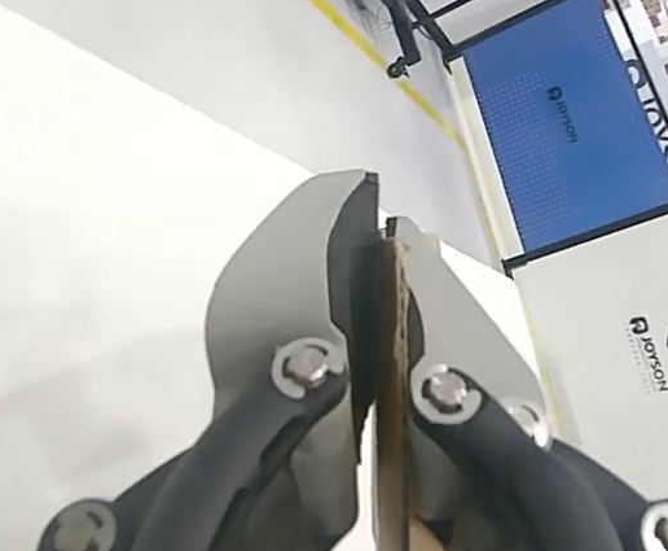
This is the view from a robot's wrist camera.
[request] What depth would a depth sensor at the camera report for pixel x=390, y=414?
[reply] 10.8 cm
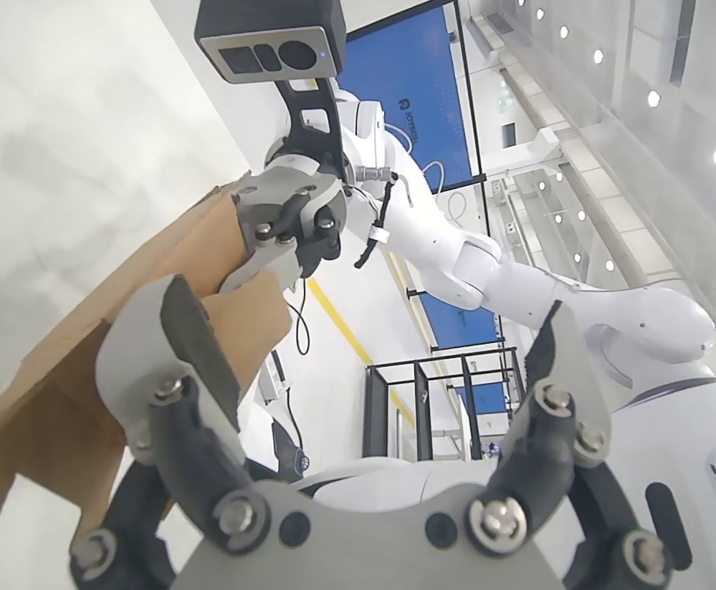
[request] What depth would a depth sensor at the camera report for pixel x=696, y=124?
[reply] 326.9 cm
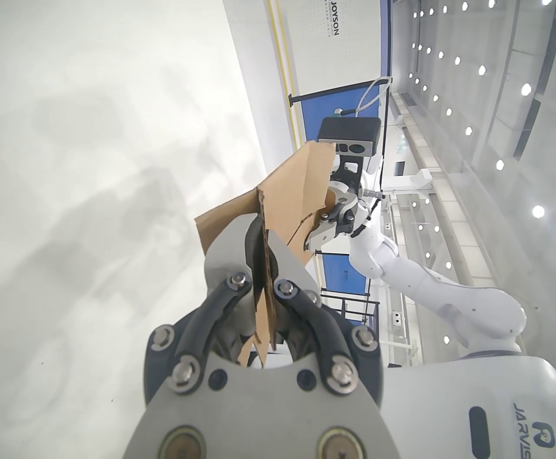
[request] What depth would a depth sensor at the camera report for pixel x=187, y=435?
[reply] 4.6 cm
